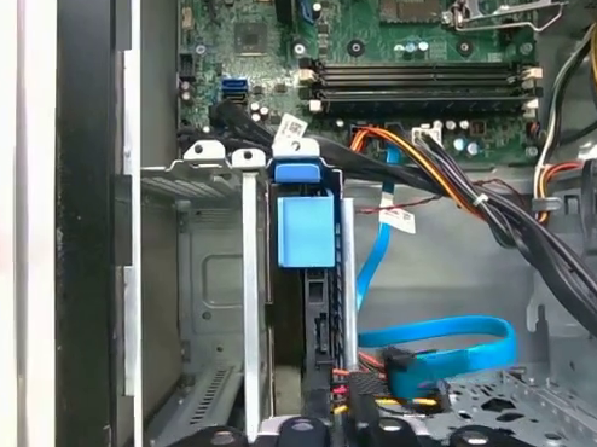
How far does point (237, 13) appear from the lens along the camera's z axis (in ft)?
1.055

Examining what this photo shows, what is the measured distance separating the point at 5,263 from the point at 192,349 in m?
0.144

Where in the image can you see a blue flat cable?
(456, 364)

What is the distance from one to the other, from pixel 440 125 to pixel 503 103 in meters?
0.041

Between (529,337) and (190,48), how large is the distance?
1.010 feet

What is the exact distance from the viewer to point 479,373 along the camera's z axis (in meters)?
0.336

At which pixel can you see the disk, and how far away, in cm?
(308,233), 17.8 cm

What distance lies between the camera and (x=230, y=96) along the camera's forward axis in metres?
0.316

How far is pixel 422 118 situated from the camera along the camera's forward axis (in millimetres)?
313

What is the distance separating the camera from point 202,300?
1.087 ft

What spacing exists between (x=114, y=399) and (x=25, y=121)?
254 millimetres

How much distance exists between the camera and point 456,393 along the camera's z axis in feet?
1.020

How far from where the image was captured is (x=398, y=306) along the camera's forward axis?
33.6 cm

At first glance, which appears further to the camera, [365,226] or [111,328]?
[365,226]

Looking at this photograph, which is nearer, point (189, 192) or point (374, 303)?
point (189, 192)

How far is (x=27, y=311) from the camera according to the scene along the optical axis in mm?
334

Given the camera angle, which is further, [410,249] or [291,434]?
[410,249]

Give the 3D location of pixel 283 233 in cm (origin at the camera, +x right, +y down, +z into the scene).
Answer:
(-0.5, 0.4, 17.8)

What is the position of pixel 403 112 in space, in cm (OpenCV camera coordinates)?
(6.8, -7.2, 30.8)
